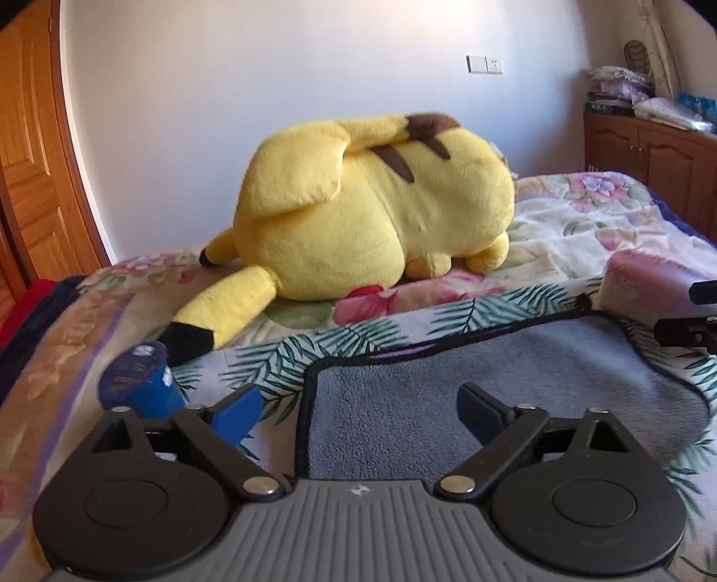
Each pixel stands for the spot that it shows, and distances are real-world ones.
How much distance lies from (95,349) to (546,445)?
19.75 inches

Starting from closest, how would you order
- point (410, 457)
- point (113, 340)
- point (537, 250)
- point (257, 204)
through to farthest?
1. point (410, 457)
2. point (257, 204)
3. point (113, 340)
4. point (537, 250)

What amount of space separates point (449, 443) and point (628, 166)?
163.6 cm

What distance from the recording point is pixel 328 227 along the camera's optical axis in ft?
1.20

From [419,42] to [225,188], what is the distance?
1.05m

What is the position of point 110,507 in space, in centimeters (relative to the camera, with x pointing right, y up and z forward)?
(-4.9, -3.8, 4.2)

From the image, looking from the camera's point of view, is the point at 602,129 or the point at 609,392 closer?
the point at 609,392

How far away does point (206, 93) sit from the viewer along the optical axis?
105.2cm

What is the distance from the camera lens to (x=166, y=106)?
40.99 inches

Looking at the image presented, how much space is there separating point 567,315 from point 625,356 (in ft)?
0.25

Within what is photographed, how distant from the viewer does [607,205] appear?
586 mm

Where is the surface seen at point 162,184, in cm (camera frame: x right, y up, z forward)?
(-88.9, 56.4, 122.4)

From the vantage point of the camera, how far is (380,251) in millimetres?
389

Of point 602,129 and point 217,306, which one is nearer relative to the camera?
point 217,306

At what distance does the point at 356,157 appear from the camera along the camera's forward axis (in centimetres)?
38.6

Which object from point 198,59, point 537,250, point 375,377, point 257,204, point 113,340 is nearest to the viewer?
point 375,377

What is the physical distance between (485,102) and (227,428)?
1.58m

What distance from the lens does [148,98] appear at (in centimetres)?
99.7

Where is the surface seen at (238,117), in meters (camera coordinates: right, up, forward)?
(-0.504, 0.792, 1.135)

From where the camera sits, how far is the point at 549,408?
0.20m

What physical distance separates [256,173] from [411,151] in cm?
19.4

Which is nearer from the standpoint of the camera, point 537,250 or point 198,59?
point 537,250

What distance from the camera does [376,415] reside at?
0.720 ft
